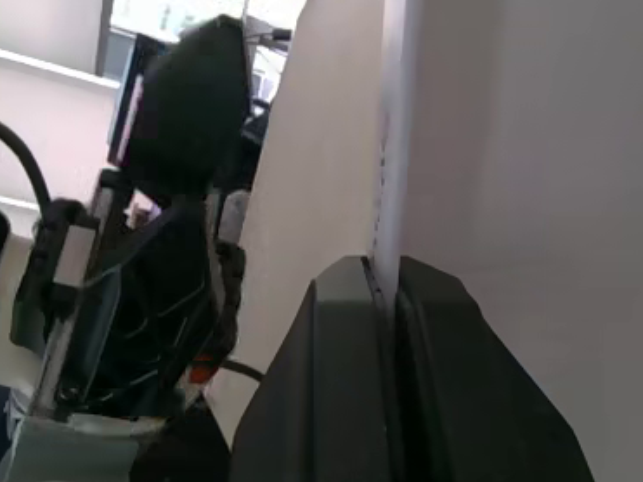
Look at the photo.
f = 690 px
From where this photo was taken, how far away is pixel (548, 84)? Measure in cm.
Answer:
around 12.4 cm
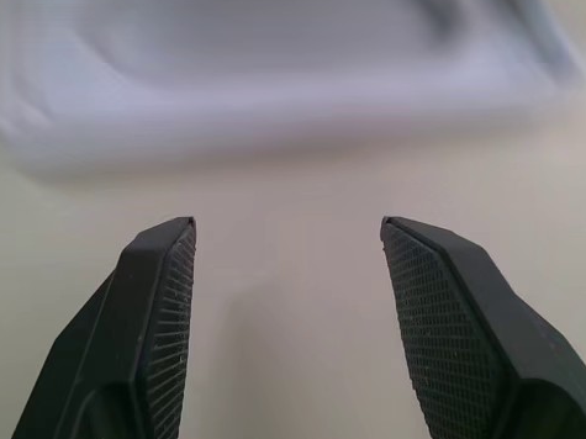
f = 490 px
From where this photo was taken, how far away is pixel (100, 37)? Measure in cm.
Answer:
around 15.7 cm
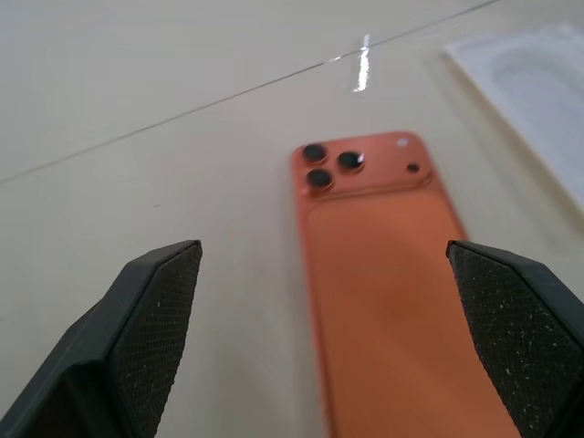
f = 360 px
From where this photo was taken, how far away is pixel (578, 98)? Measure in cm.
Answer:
around 22.1 cm
